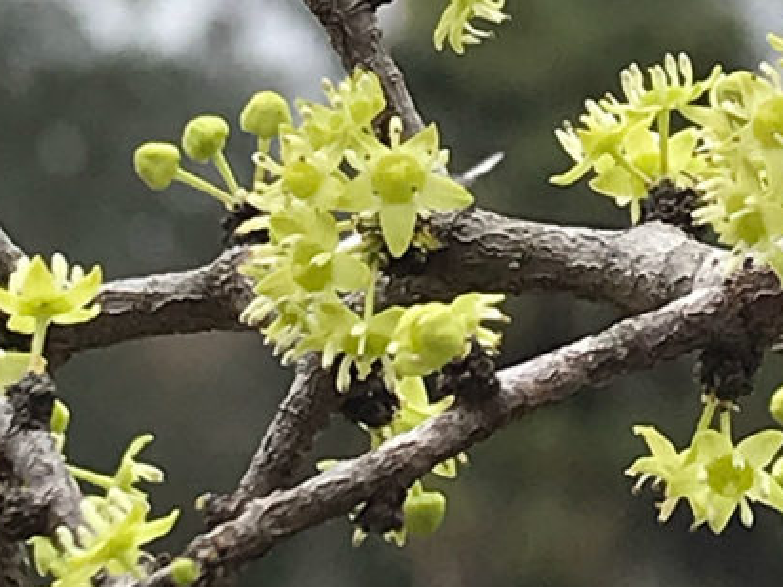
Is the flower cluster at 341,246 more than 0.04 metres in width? no
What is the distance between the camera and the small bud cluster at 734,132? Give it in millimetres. Somewhere near 184 millimetres.
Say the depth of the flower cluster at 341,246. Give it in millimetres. Somewhere near 188 millimetres.
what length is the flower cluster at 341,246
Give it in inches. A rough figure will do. Around 1 inch long.
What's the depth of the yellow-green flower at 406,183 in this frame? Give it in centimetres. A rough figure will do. Roughly 18 centimetres from the viewpoint.
